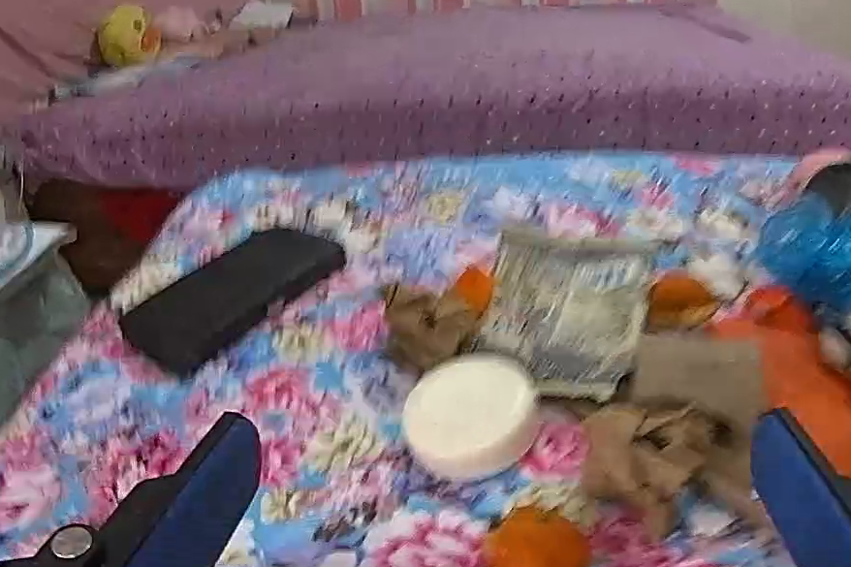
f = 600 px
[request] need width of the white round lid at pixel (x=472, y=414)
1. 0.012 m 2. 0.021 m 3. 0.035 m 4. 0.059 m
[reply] 4.
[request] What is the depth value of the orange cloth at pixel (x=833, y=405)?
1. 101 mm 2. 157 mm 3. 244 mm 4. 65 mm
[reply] 3.
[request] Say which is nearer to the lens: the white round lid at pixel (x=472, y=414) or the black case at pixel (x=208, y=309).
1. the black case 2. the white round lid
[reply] 2.
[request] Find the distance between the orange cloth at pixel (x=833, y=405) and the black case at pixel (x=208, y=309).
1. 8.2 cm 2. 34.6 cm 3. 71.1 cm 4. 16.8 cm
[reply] 2.
